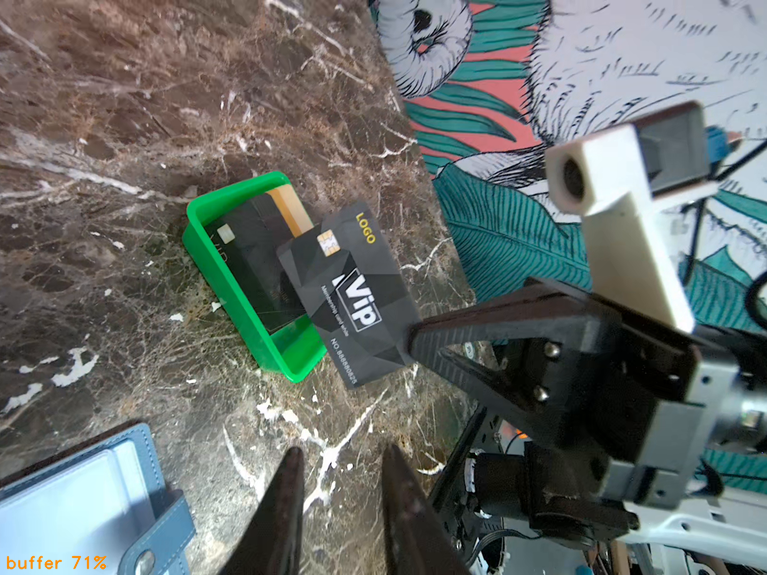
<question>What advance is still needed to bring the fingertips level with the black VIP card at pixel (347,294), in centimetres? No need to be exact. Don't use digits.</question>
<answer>Nine centimetres</answer>
